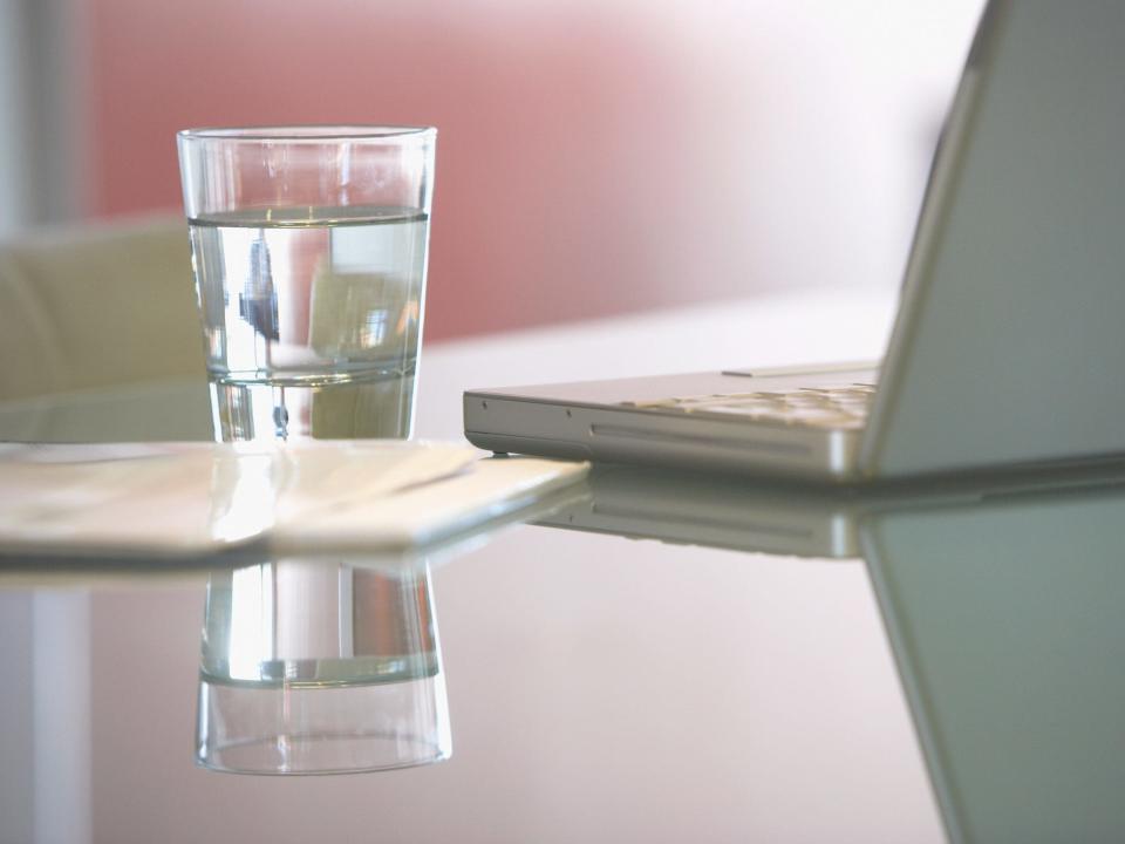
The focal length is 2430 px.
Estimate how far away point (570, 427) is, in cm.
88.5
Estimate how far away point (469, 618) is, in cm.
72.3
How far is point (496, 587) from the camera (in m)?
0.75
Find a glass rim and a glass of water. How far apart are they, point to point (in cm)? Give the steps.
Glass rim: at (307, 133), depth ≈ 88.1 cm
Glass of water: at (311, 276), depth ≈ 87.8 cm
Offset in the image plane ≈ 5.2 cm
Depth offset = 88.1 - 87.8 = 0.3 cm
Distance = sqrt(offset in the image plane^2 + depth offset^2) = sqrt(5.2^2 + 0.3^2) = 5.2 cm
